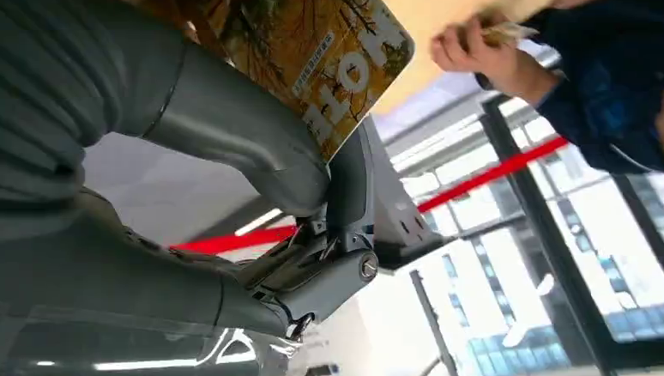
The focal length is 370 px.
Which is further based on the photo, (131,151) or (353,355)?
(353,355)

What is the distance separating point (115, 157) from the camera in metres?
2.298

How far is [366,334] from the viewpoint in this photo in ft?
12.406

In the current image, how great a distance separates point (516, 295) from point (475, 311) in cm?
52.8

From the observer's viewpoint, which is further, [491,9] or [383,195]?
[383,195]

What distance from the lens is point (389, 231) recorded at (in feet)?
4.227

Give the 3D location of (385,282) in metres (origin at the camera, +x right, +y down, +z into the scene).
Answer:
(0.627, 1.102, 4.313)

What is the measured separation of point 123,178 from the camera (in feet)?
8.587

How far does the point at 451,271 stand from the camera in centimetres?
466.7

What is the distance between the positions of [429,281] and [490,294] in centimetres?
76.3

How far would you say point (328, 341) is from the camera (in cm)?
408.1

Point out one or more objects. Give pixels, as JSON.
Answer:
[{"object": "card", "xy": [322, 40]}]

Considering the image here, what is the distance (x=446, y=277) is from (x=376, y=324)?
4.324 ft

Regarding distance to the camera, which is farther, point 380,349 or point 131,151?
point 380,349

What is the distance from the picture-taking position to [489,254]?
4.388 metres

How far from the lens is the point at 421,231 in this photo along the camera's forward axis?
53.91 inches

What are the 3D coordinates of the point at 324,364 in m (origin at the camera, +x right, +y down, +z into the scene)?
(-0.078, 1.965, 4.145)

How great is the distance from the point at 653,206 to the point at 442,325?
272.8 centimetres
